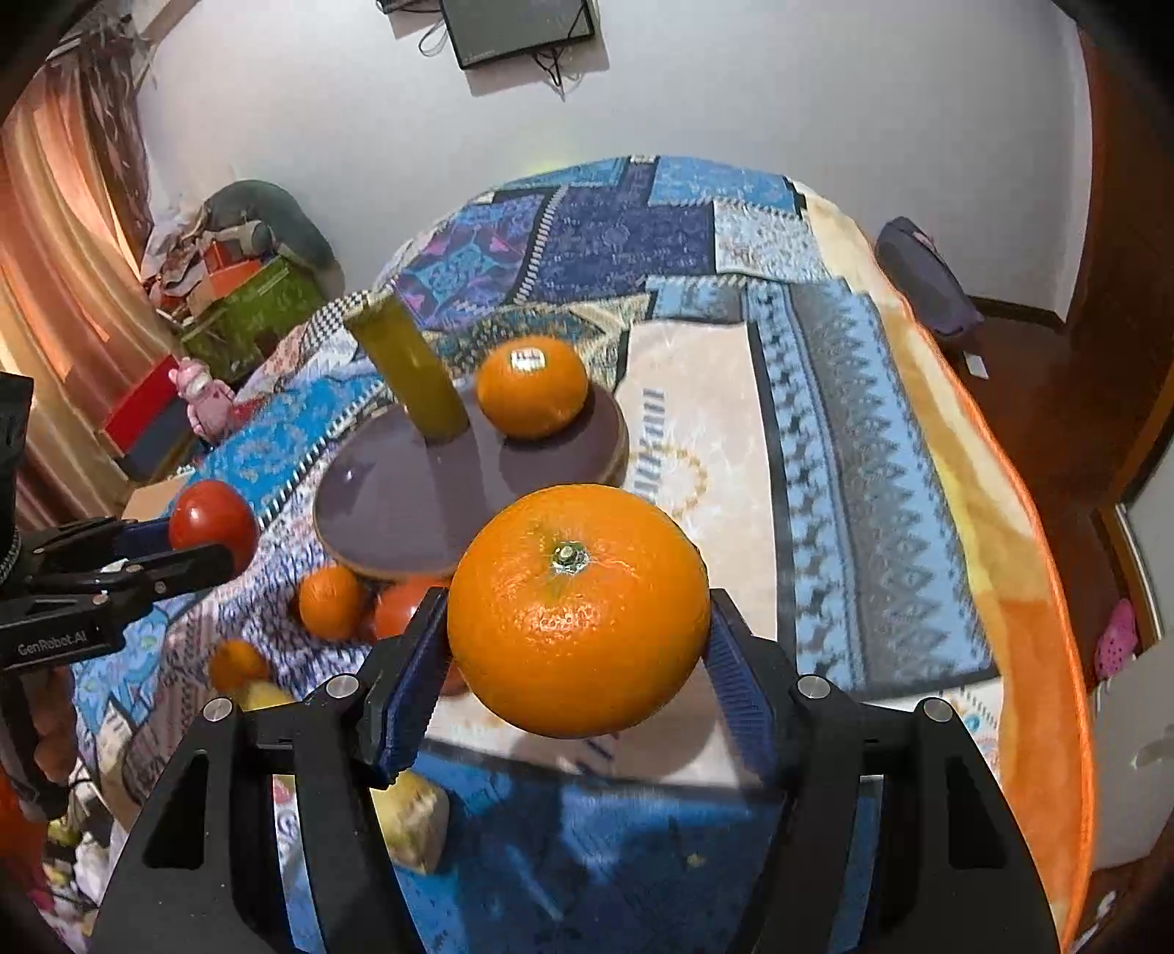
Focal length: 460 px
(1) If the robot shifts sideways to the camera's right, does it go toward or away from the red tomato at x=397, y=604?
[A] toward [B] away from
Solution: B
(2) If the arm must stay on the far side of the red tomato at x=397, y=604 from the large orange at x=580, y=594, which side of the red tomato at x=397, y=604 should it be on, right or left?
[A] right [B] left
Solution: B
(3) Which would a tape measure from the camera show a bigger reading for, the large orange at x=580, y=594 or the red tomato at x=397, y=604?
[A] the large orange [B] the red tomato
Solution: B
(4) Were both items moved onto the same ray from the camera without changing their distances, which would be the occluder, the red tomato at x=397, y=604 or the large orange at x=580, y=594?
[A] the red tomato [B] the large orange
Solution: B
